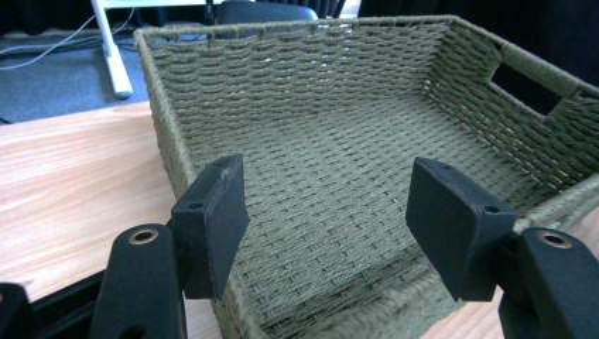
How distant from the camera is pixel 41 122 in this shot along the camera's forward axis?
0.322 m

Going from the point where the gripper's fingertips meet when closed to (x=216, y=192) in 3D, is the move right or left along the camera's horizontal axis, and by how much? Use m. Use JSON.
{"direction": "left", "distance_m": 0.032}

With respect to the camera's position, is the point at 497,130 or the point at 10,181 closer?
the point at 10,181

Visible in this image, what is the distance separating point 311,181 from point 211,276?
0.235 meters

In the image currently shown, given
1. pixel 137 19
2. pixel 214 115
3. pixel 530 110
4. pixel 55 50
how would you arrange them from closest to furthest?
pixel 214 115 → pixel 530 110 → pixel 55 50 → pixel 137 19

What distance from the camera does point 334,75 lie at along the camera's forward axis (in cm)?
36.2

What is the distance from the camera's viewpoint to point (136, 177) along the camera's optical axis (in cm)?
28.7

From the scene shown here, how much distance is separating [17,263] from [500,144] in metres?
0.487

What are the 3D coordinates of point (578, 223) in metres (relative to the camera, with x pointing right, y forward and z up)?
(0.297, 0.324, -0.058)

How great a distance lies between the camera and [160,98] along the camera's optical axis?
18.2cm

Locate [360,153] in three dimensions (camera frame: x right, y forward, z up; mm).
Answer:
(70, 352, 19)

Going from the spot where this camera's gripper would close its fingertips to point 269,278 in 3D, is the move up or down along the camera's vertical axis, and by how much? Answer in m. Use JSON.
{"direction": "down", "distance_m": 0.075}

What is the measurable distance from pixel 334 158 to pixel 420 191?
0.774ft

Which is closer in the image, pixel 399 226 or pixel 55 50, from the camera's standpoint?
pixel 399 226

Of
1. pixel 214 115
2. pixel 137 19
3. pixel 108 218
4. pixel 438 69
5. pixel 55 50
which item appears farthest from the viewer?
pixel 137 19

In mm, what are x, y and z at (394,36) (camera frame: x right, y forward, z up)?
(115, 369, 162)

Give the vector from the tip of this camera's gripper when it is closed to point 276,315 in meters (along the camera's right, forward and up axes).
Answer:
(-0.026, 0.099, -0.094)

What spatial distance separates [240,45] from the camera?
28.4 cm

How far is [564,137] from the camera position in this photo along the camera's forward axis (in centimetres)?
31.9

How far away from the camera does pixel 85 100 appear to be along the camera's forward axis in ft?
4.305

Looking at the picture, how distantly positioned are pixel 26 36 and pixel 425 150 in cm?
209.3

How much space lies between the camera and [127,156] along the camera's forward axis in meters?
0.304

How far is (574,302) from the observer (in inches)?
2.02

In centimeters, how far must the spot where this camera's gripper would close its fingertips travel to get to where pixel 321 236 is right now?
16.0

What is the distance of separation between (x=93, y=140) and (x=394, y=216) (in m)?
0.313

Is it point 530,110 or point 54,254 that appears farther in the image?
point 530,110

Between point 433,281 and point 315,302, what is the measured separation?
128 millimetres
